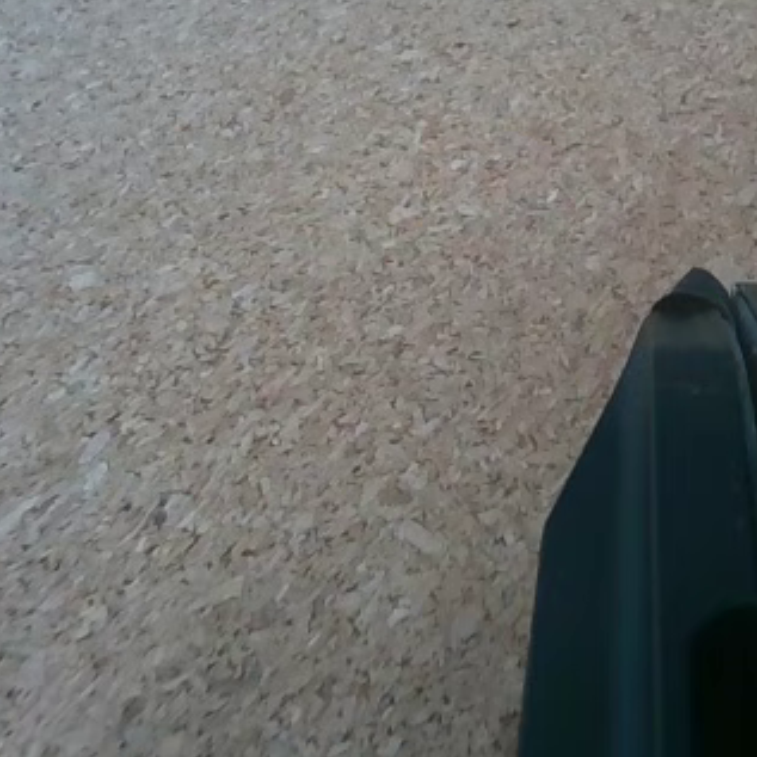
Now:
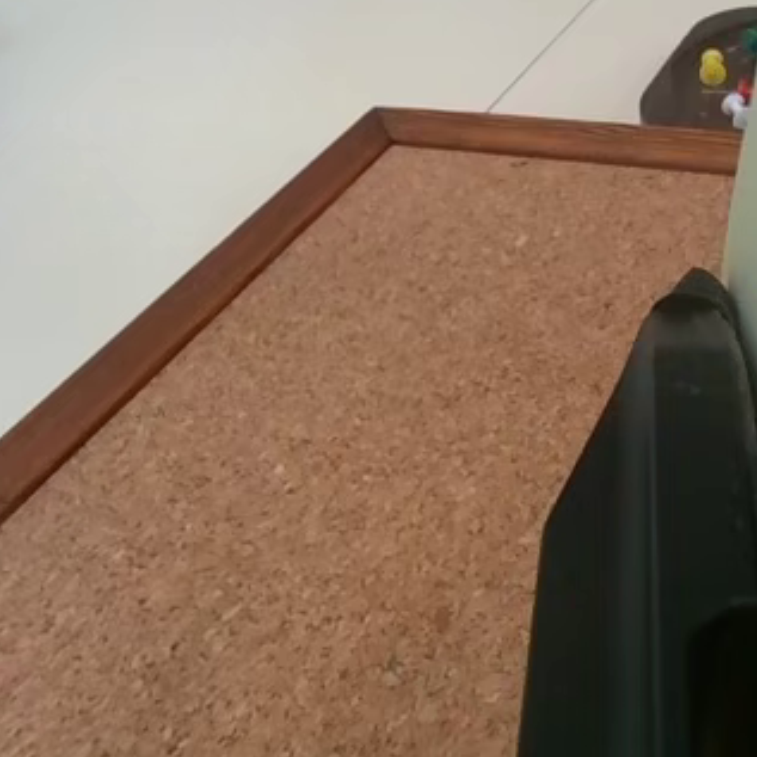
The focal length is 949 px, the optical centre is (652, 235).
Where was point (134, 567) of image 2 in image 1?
[16, 58]
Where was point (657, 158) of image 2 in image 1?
out of view
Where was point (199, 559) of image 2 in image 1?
[76, 54]
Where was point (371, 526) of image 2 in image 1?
[243, 38]
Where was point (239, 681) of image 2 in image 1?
[93, 137]
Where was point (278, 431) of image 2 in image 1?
out of view
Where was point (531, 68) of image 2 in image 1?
out of view
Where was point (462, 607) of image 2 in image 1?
[312, 96]
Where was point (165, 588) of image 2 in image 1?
[41, 73]
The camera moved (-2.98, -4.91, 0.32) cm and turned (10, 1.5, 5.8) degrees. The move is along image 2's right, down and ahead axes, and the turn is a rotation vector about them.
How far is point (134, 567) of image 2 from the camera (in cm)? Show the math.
In image 1: (16, 58)
Lens distortion: too large to triangulate
Depth: about 16.4 cm
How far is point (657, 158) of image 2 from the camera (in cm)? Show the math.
In image 1: out of view, so can't triangulate
Depth: about 24.9 cm
